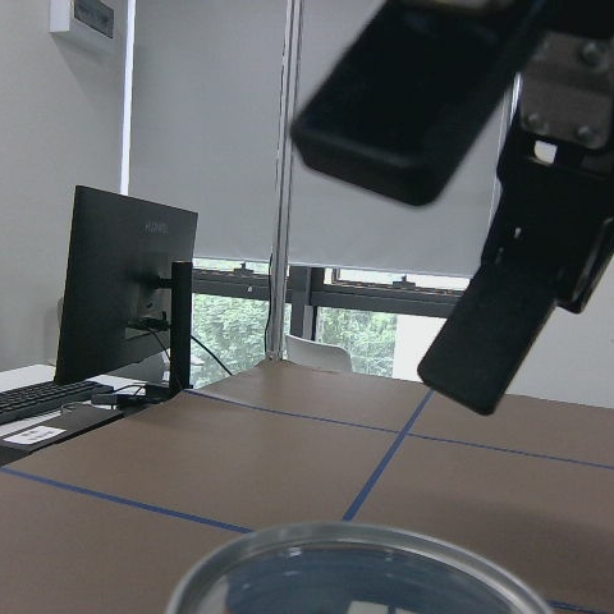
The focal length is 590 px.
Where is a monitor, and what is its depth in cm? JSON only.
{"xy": [131, 243], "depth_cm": 108.7}
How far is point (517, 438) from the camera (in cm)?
95.9
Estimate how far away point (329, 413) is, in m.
1.006
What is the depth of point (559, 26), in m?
0.181
